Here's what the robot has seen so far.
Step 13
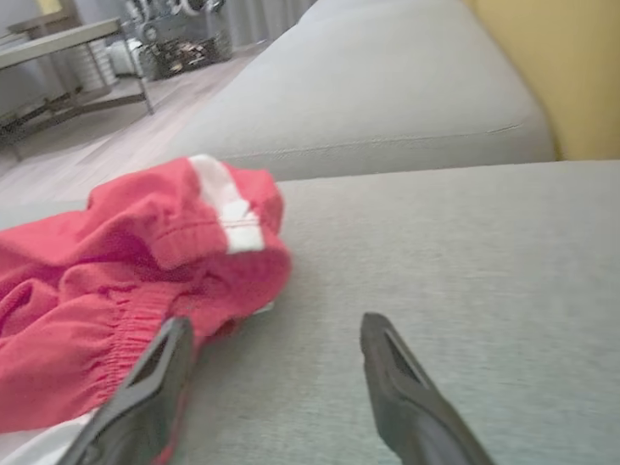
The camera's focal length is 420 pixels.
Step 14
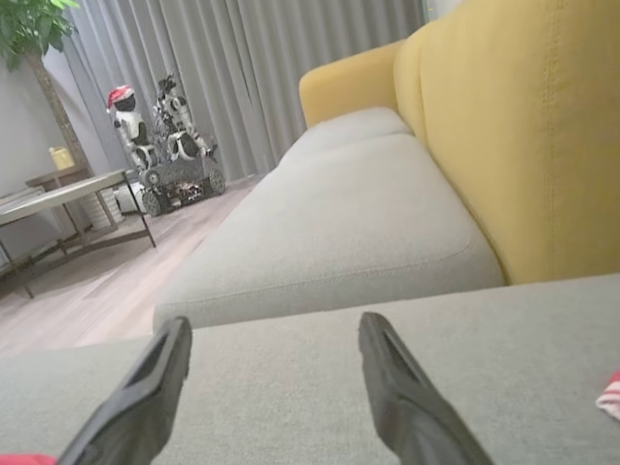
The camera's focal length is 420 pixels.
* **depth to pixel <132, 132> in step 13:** 2075 mm
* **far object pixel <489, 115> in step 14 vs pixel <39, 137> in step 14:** pixel <39, 137> in step 14
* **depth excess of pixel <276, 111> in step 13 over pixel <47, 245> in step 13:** 435 mm
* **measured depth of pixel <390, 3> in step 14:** 3454 mm
